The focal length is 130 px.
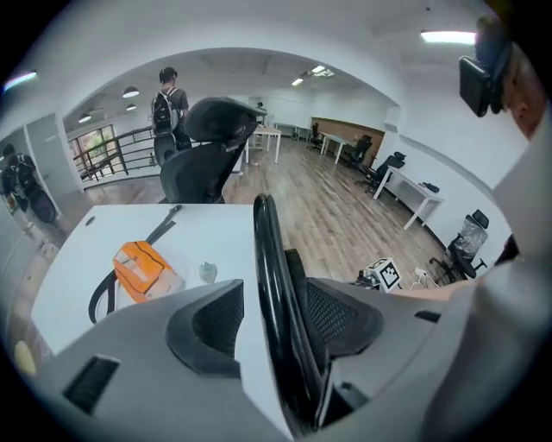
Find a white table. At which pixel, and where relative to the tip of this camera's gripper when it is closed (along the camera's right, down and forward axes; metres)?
(198, 233), offset (-0.240, -0.004, 0.241)

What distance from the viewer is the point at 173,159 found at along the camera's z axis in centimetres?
29.5

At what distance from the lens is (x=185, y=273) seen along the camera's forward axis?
0.261m

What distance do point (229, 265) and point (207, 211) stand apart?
22.1 centimetres

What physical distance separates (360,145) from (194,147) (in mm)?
4263

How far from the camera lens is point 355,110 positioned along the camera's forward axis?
3.260 meters

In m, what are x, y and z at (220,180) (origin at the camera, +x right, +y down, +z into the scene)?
(-0.345, -0.221, 0.740)

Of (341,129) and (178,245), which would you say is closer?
(178,245)

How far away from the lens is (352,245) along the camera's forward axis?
1.399m

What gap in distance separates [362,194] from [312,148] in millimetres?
3681

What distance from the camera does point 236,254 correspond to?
1.068ft

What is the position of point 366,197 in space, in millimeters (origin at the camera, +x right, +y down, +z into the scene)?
(1880, -419, 2415)

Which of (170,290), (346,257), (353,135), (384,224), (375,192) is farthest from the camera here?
(353,135)

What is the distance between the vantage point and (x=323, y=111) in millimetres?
4793

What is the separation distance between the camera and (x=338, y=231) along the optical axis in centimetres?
154.6

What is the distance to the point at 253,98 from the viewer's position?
15.989 feet

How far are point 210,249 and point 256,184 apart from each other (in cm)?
197.2

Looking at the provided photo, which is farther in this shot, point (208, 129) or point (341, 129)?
point (341, 129)
